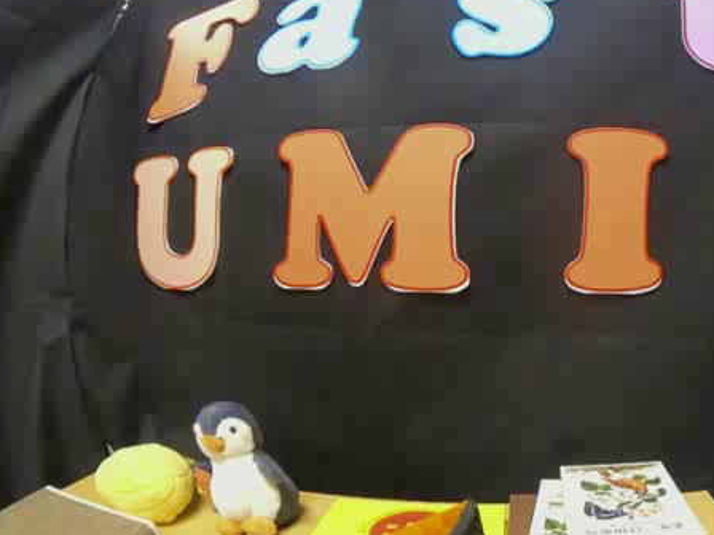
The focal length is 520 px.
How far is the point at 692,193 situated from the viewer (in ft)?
2.30

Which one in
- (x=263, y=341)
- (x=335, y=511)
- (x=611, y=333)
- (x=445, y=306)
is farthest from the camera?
(x=263, y=341)

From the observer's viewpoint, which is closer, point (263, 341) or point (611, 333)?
point (611, 333)

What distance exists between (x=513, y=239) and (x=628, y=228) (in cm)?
18.7

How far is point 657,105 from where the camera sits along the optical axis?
72.8 centimetres

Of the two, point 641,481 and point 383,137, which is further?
point 383,137

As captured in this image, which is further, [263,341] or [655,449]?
[263,341]

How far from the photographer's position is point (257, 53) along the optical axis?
40.49 inches

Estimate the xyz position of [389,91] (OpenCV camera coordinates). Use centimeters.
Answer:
(3.3, -35.3, 89.8)

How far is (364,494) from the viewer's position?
2.945ft

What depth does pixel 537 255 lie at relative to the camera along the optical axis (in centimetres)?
79.2

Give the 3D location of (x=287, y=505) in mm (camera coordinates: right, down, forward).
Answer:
(-137, 375, 695)

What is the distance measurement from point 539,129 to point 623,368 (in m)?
0.48

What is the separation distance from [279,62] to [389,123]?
31.8cm

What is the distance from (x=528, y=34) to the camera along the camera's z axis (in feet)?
2.67

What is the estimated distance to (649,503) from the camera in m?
0.45

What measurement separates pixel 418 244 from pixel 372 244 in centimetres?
8.1

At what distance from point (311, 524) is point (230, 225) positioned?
0.61m

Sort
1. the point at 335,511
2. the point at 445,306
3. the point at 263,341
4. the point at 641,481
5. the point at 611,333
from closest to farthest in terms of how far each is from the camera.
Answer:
the point at 641,481 < the point at 335,511 < the point at 611,333 < the point at 445,306 < the point at 263,341

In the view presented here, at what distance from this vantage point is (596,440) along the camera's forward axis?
0.75 meters

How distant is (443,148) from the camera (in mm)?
850

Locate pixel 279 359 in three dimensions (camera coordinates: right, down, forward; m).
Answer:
(-0.153, 0.184, 0.962)

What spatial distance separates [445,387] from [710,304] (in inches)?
18.48
